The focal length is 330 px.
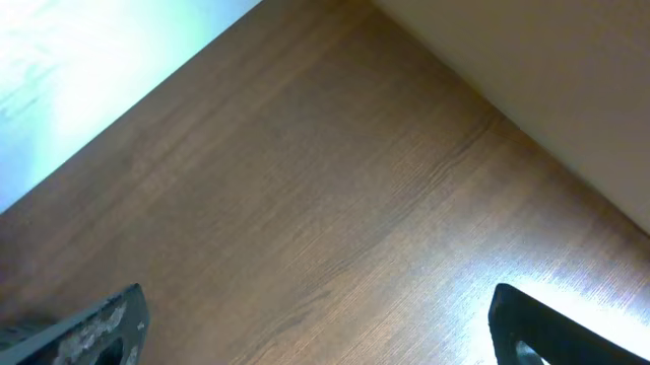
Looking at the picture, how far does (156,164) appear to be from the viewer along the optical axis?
1.647ft

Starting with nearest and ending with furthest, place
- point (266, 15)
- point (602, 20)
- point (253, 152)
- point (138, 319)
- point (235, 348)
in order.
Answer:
point (138, 319), point (602, 20), point (235, 348), point (253, 152), point (266, 15)

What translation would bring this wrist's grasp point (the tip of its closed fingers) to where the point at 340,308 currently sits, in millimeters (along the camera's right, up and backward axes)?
(26, -138, -352)

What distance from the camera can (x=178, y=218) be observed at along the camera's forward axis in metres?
0.482

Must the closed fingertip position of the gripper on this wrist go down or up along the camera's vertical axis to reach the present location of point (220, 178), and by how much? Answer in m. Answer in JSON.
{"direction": "up", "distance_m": 0.039}

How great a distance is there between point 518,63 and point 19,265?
2.439 ft

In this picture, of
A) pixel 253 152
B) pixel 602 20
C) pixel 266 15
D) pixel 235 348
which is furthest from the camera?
pixel 266 15

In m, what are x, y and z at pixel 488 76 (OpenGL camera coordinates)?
(0.241, 0.153, -0.476)

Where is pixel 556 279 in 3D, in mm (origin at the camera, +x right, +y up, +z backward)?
(321, -135, -448)

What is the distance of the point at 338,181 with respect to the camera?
487 mm

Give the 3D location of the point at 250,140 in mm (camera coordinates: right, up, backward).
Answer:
(-110, 63, -506)

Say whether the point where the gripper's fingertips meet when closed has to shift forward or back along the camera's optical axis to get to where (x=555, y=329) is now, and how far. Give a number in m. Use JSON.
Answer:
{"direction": "back", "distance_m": 0.025}

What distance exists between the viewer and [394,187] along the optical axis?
483mm

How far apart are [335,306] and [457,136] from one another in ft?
1.009

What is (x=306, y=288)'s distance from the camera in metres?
0.455

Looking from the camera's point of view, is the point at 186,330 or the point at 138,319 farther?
the point at 186,330

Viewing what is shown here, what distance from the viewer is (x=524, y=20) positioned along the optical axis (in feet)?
1.215

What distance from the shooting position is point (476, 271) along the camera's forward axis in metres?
0.453

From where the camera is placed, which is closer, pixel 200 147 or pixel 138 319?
pixel 138 319

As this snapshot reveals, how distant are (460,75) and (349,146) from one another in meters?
0.211

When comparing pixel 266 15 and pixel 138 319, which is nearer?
pixel 138 319

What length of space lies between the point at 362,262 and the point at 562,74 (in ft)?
1.105

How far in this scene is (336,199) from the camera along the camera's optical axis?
481 mm

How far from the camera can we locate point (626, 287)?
0.444m

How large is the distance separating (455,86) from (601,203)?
268 millimetres

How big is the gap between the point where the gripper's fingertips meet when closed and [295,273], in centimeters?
37.8

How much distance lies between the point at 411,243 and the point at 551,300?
0.658 feet
